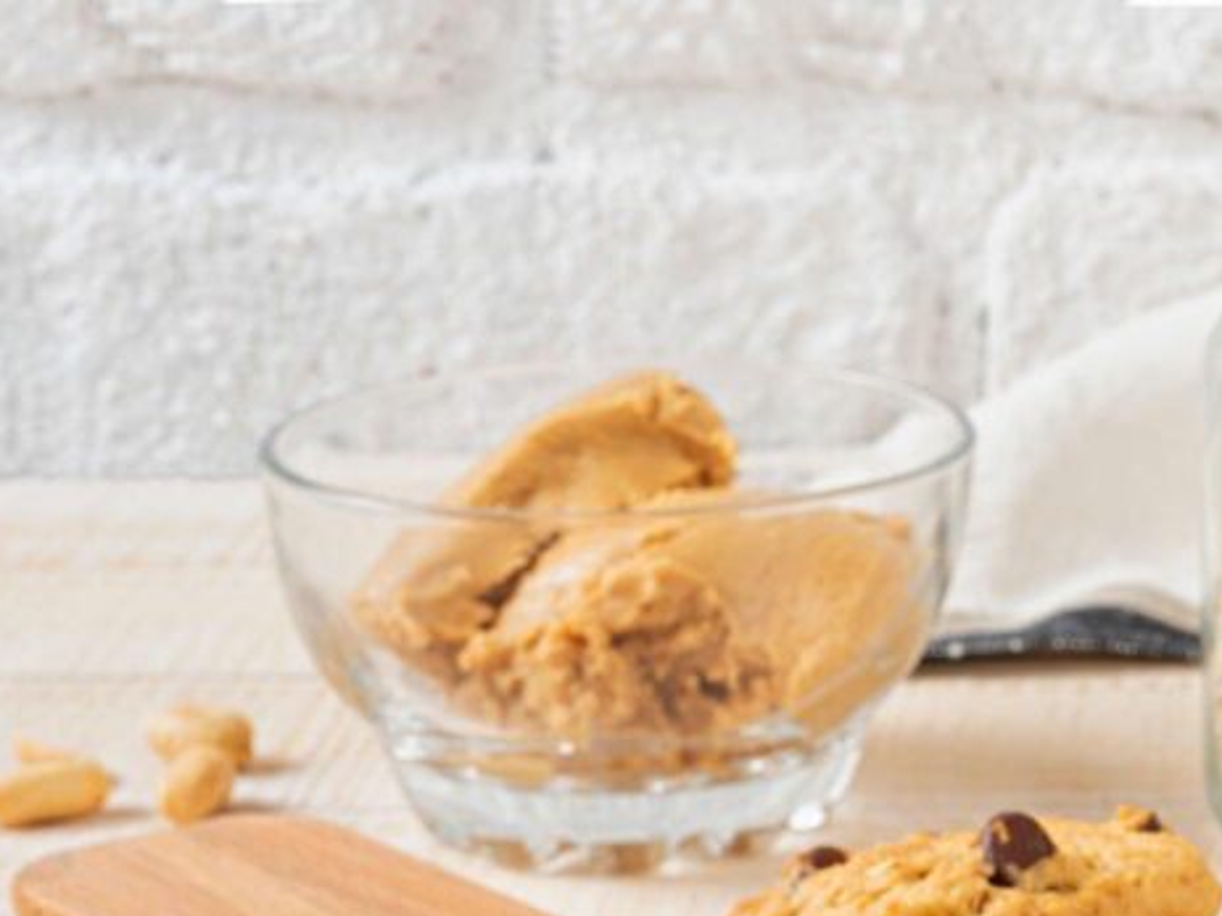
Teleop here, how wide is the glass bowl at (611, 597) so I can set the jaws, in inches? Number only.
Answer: 3.4
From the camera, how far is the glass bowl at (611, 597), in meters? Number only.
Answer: 0.705
